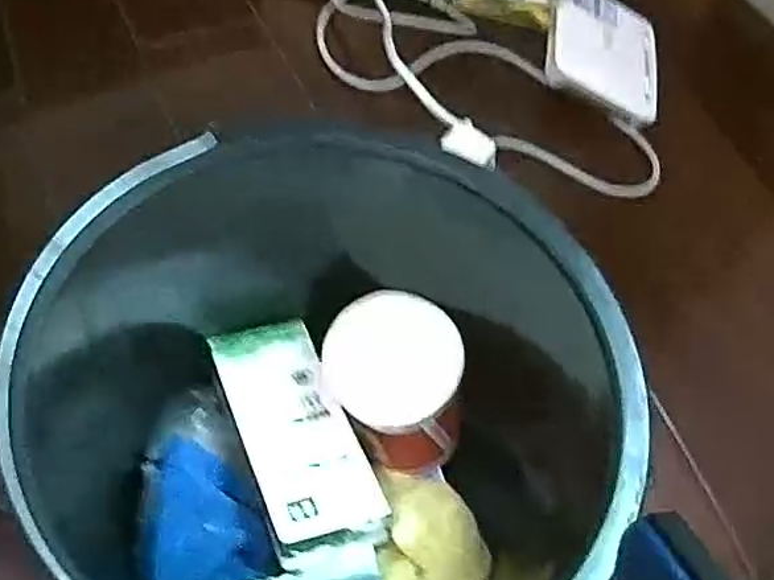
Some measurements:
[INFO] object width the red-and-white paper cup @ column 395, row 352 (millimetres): 64
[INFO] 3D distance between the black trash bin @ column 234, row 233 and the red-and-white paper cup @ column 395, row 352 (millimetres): 95
